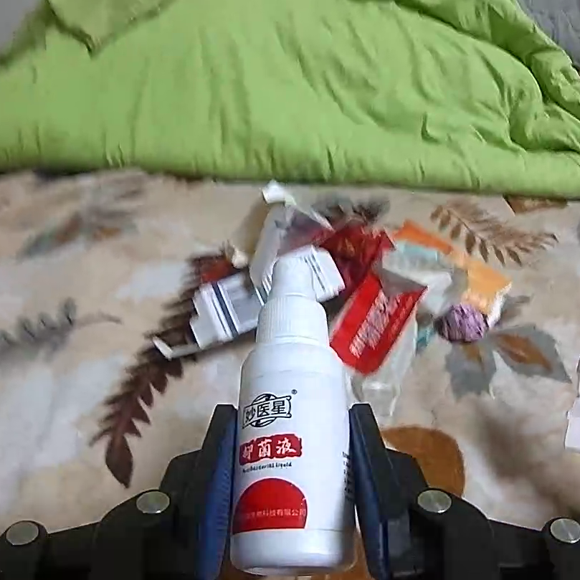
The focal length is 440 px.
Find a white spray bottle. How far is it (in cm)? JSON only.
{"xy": [291, 523], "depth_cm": 8.5}
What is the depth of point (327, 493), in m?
0.091
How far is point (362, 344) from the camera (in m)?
0.254
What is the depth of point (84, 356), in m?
0.261
